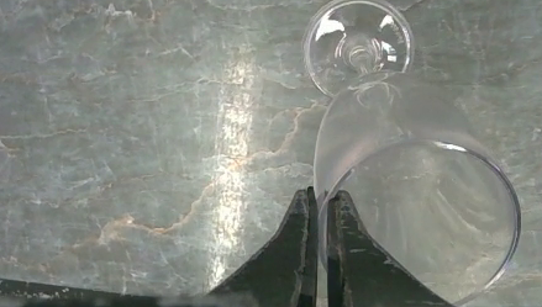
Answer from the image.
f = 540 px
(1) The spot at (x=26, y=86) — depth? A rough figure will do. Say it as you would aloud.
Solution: Seventeen inches.
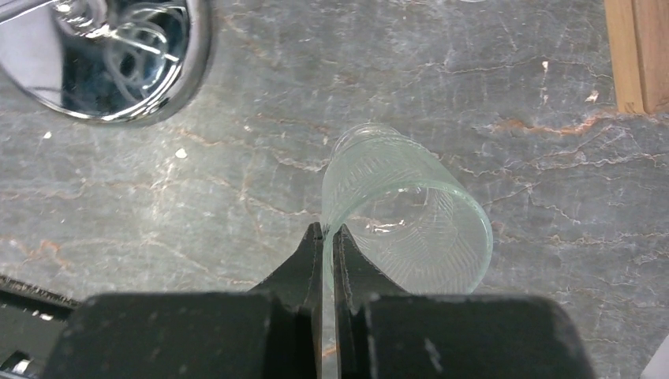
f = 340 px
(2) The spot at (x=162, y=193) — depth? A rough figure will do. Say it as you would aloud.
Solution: Ten inches.
